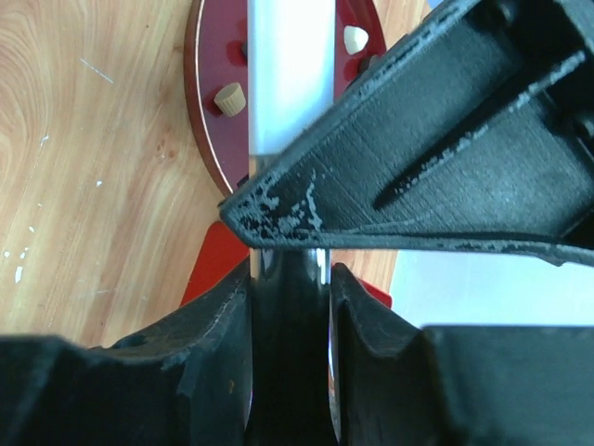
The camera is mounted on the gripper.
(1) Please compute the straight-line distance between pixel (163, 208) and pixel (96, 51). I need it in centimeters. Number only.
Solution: 11.3
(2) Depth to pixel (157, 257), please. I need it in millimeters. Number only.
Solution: 303
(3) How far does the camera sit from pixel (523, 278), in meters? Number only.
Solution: 0.532
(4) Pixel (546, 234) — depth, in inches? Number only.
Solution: 3.6
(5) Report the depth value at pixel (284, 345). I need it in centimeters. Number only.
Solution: 11.3
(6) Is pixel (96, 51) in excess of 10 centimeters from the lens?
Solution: yes
